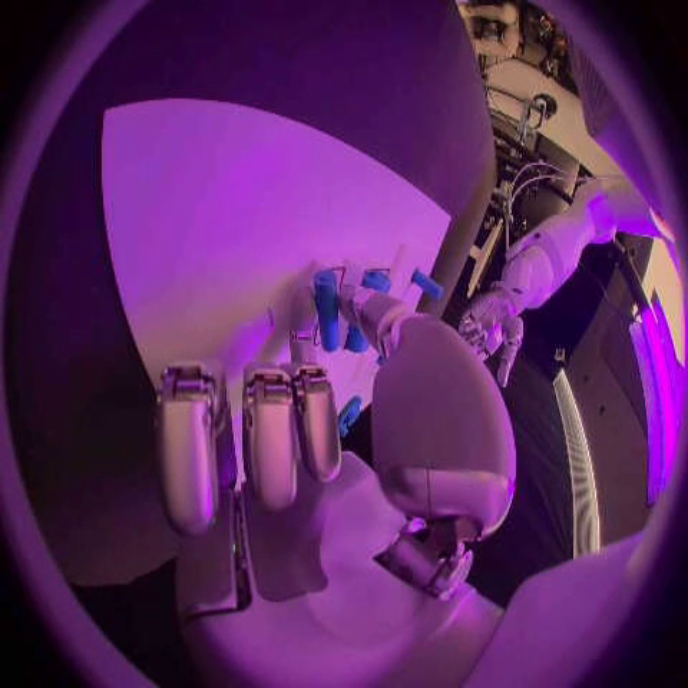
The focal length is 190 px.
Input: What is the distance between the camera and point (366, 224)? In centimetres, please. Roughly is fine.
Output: It's about 15 centimetres away.
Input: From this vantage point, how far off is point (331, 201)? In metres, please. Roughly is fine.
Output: Roughly 0.11 metres.
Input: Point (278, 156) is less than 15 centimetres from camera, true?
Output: yes
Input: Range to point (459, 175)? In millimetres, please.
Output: Estimated at 233 millimetres.
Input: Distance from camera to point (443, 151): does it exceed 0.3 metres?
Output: no
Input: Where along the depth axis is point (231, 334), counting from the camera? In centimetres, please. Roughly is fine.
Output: The depth is 11 centimetres.
